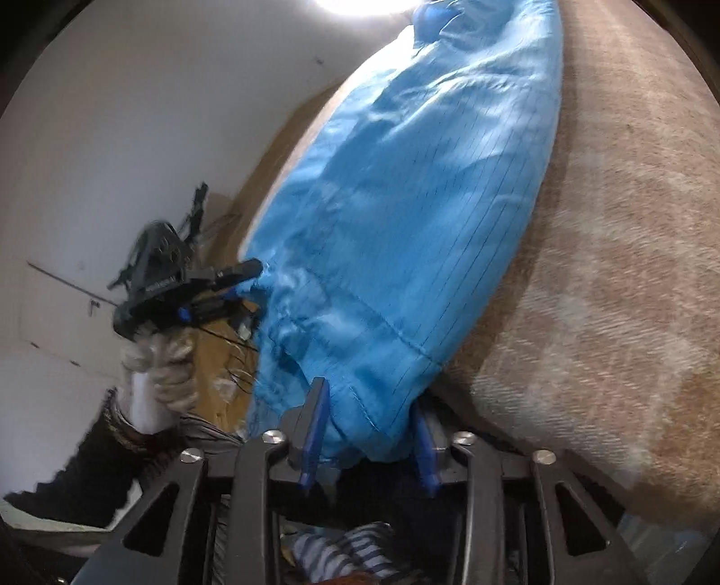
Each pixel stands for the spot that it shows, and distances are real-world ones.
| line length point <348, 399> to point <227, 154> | 251.2cm |
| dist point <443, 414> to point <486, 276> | 5.2cm |
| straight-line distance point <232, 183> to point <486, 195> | 249.1cm |
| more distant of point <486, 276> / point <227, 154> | point <227, 154> |
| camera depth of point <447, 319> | 9.5cm |
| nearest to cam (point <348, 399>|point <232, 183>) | point <348, 399> |
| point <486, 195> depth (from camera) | 9.6cm |
